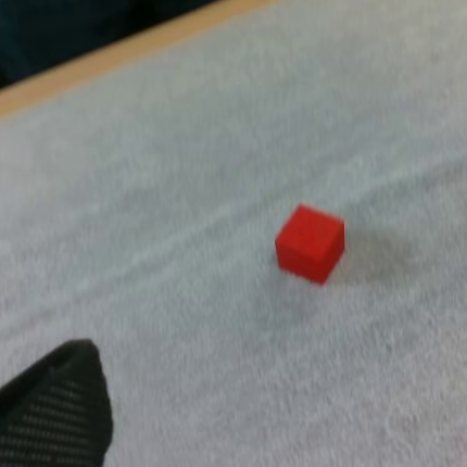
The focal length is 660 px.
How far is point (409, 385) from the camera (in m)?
0.441
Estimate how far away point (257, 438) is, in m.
0.427
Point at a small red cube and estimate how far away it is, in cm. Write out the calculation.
Pixel: (311, 243)
Edge pixels: (297, 275), (323, 213)
Size in the image = √((323 - 297)² + (275 - 213)²) = 67 px
Physical size ≈ 5.1 cm
Distance from the camera = focal length · physical size / size in the image = 660 · 5.1 / 67 = 50.2 cm
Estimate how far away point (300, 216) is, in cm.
48.8
